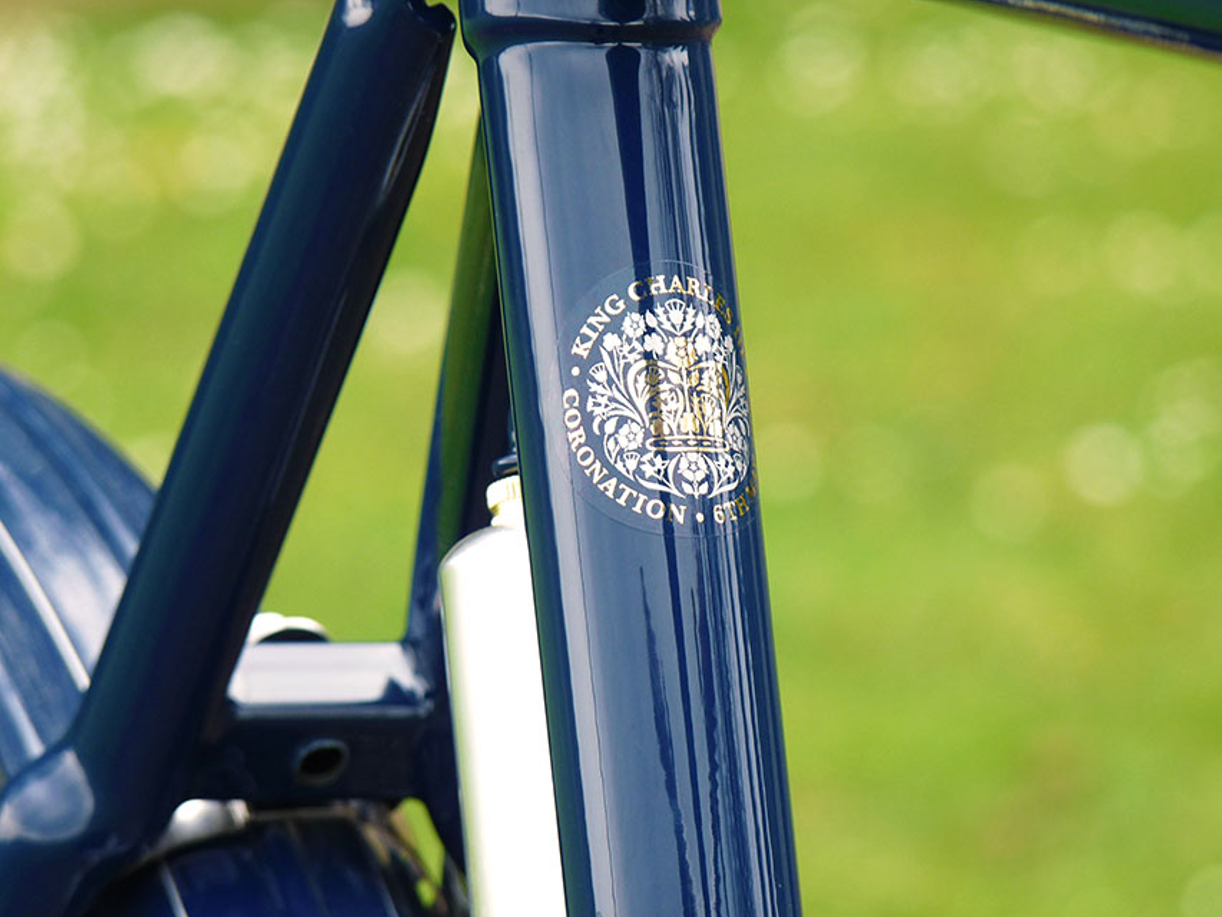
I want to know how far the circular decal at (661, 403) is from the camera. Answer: 0.362 m
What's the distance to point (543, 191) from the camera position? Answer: 0.361 m
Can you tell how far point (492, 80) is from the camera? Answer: 0.364 m
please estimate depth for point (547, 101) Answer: 0.360 m
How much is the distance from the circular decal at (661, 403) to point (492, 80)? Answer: 0.047 m
